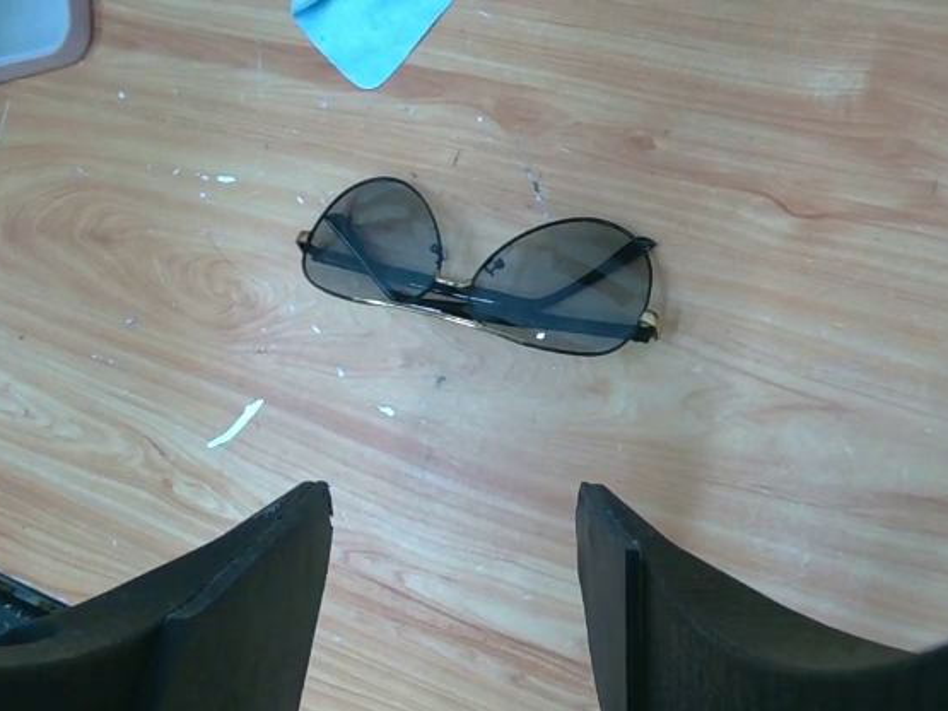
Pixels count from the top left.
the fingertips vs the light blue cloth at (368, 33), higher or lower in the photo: lower
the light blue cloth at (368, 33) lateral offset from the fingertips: left by 4.0 cm
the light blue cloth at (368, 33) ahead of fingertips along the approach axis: 22.4 cm
